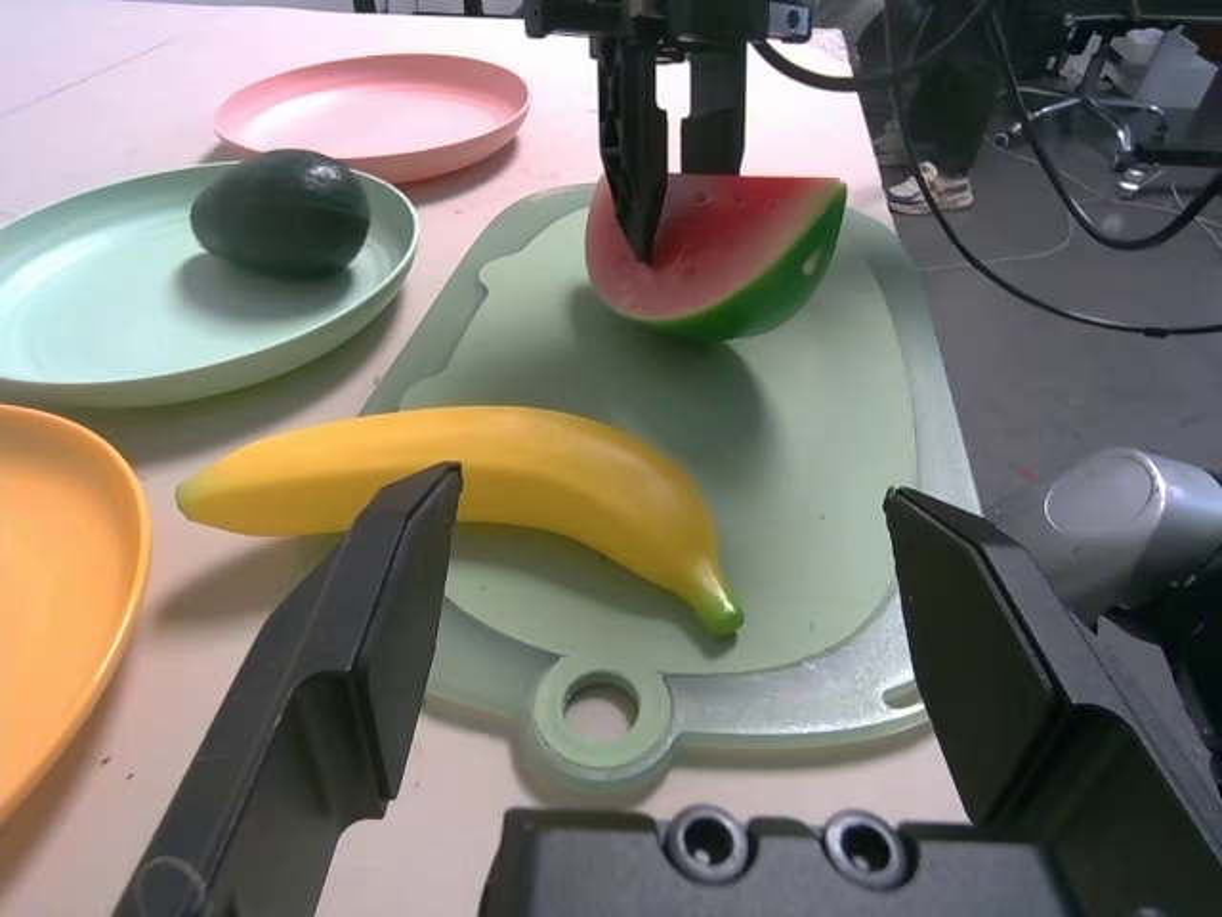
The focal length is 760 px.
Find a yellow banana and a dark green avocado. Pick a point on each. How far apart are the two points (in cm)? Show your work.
Yellow banana: at (569, 476), depth ≈ 20.3 cm
Dark green avocado: at (287, 214), depth ≈ 31.1 cm
Difference across the image ≈ 16.3 cm
Depth difference = 31.1 - 20.3 = 10.8 cm
Distance = sqrt(difference across the image^2 + depth difference^2) = sqrt(16.3^2 + 10.8^2) = 19.6 cm
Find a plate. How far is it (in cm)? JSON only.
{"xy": [121, 316], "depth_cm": 31.4}
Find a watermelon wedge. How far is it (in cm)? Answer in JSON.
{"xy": [745, 247], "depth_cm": 25.2}
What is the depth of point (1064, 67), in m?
2.746
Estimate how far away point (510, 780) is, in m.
0.173
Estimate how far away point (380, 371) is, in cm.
29.3
